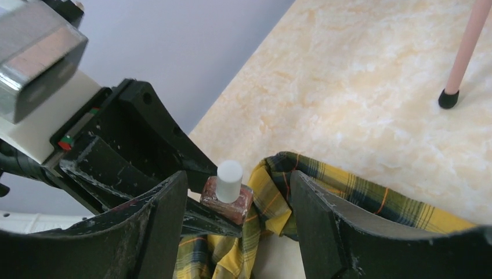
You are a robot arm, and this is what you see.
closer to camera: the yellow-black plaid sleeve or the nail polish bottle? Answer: nail polish bottle
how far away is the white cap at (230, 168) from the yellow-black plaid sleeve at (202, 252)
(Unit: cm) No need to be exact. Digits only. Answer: 26
